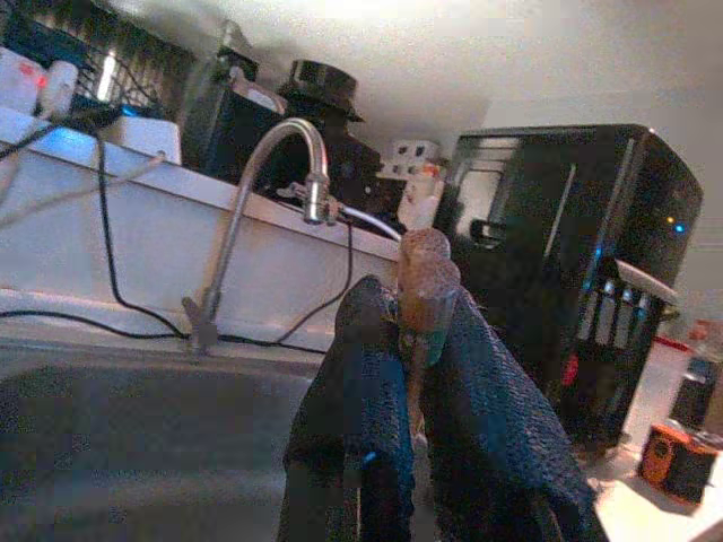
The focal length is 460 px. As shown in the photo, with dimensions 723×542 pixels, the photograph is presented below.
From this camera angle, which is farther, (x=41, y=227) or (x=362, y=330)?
(x=41, y=227)

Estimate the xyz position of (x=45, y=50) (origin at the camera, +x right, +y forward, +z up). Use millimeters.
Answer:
(-370, 523, 256)

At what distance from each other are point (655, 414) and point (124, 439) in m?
0.859

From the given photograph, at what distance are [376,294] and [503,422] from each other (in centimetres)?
3.2

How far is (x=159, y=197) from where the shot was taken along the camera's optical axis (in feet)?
1.948

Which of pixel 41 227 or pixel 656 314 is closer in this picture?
pixel 41 227

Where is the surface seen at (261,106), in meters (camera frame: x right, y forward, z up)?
(-0.171, 0.741, 0.270)

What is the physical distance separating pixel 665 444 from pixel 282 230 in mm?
688

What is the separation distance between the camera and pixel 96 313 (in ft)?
1.881

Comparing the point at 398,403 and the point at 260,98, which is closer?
the point at 398,403

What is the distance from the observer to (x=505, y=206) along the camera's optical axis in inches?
26.75

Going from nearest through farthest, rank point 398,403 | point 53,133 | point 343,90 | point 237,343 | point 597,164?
point 398,403 → point 53,133 → point 597,164 → point 237,343 → point 343,90

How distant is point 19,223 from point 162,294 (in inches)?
7.22

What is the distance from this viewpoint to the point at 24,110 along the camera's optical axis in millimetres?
505

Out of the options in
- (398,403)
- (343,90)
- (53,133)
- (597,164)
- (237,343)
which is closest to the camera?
(398,403)

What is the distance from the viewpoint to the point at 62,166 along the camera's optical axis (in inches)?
20.24

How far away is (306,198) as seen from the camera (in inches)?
18.44

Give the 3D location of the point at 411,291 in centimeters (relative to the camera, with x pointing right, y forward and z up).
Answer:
(0.7, 7.0, -0.3)

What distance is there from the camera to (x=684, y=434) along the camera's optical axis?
2.370ft

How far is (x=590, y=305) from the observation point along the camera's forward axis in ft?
1.982

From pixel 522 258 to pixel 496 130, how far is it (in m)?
0.214

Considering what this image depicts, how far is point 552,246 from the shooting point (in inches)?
24.24

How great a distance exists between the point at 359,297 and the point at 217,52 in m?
0.910
